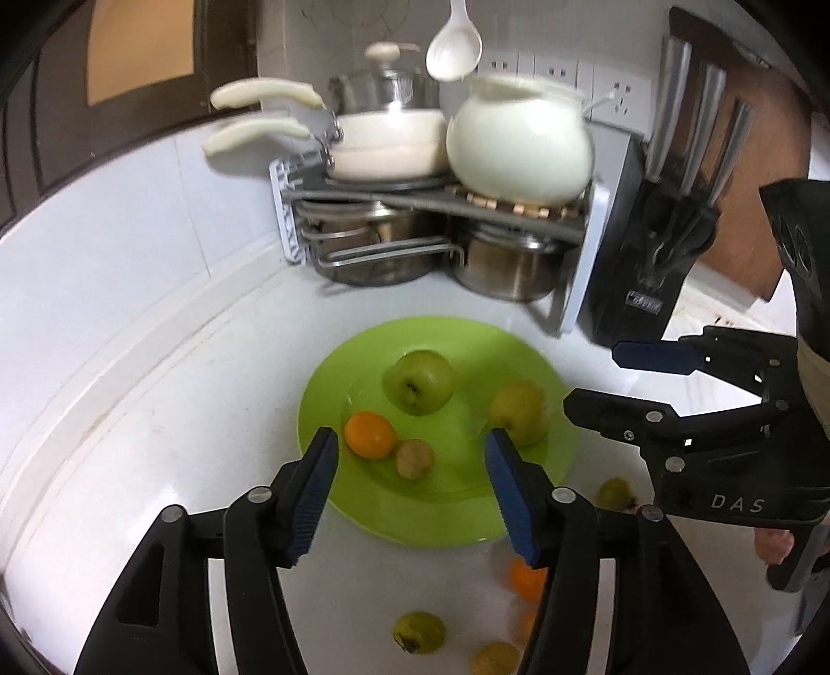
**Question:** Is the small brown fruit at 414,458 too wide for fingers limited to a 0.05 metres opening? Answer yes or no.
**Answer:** no

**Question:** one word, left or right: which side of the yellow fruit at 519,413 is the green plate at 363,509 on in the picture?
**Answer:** left

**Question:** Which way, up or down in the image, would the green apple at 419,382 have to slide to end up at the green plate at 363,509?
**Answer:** down

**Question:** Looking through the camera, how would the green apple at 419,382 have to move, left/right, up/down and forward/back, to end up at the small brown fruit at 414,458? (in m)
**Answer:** left: 0.004; down: 0.049; back: 0.026

